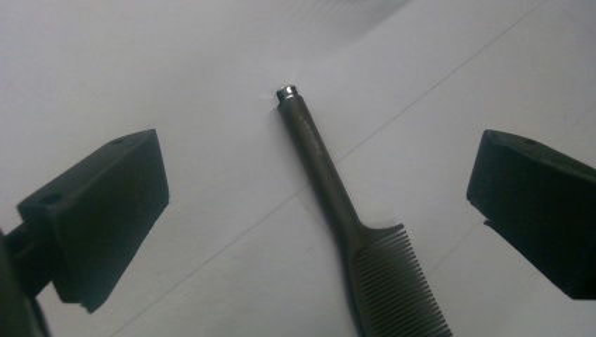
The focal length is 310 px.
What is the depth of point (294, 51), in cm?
23.6
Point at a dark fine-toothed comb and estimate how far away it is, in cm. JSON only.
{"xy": [394, 306], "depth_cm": 18.3}
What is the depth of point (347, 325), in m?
0.179
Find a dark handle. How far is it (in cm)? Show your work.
Position in the image: (333, 201)
Edges: (281, 89), (352, 238)
Size in the image = sqrt((352 - 281)^2 + (238 - 89)^2) = 165 px
Physical size ≈ 11.3 cm
Depth = focal length * physical size / size in the image = 310 * 11.3 / 165 = 21.2 cm
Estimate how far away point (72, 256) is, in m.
0.056
